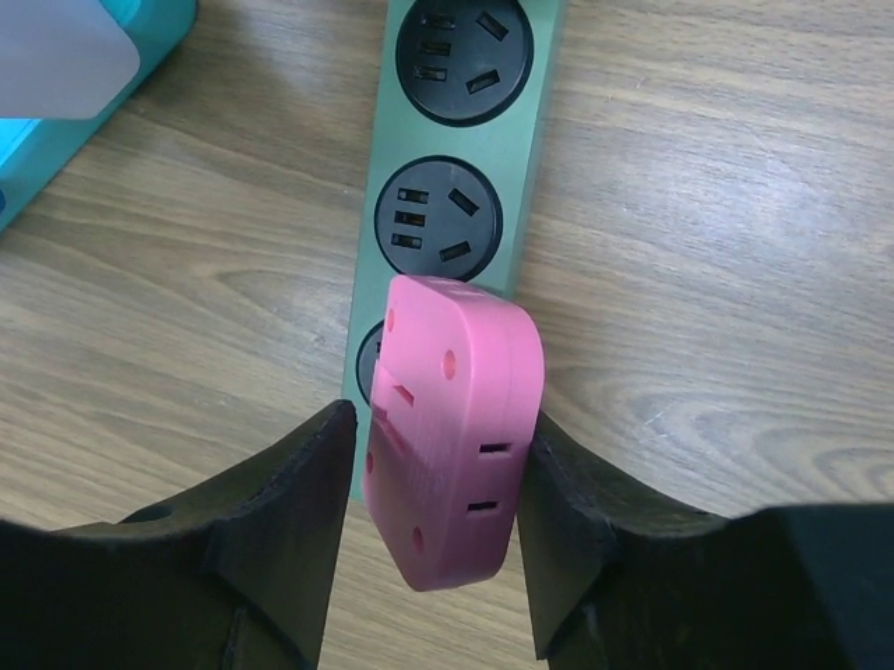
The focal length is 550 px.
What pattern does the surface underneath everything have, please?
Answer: Brown wood grain
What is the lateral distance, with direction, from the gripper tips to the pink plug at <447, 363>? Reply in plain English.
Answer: Roughly 0.5 centimetres to the right for the pink plug at <447, 363>.
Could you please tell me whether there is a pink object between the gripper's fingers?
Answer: Yes, there is a pink object between the gripper's fingers.
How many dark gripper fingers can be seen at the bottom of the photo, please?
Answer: Two dark gripper fingers can be seen.
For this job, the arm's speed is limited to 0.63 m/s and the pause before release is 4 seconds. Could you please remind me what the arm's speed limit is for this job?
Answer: The arm's speed limit is 0.63 m/s.
